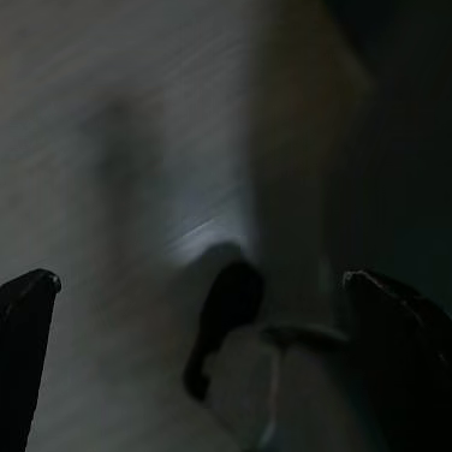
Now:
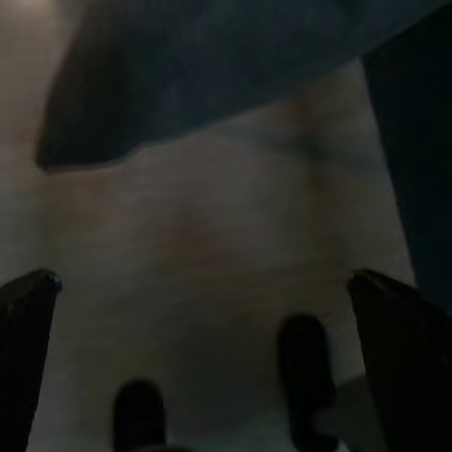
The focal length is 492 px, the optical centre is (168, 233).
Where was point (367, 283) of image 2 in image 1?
on the gripper
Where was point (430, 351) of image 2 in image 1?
on the gripper
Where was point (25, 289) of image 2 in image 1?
on the gripper
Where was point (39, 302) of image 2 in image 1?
on the gripper
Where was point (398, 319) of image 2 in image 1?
on the gripper
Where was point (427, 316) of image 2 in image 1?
on the gripper
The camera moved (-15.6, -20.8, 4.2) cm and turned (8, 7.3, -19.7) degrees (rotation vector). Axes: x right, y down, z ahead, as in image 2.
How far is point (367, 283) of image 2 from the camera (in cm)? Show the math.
Match in image 1: it moves with the camera, so can't triangulate
Estimated depth ≈ 10.4 cm
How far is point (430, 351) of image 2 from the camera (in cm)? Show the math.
Match in image 1: it moves with the camera, so can't triangulate
Estimated depth ≈ 7.7 cm
